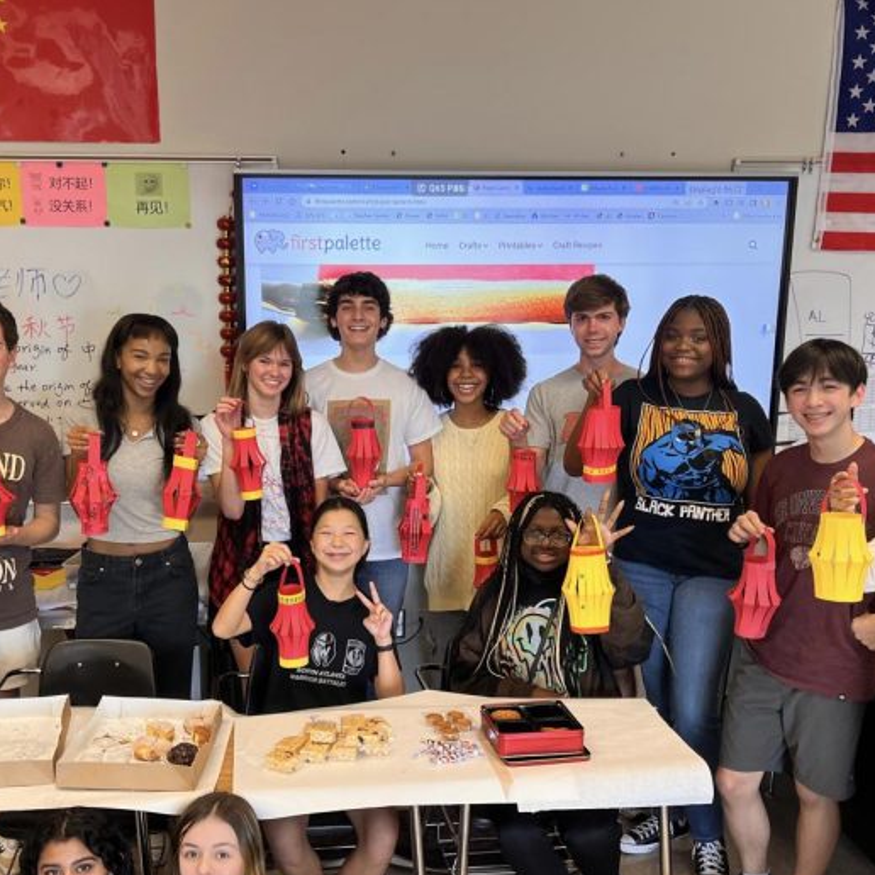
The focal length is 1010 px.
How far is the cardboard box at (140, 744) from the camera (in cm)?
227.7
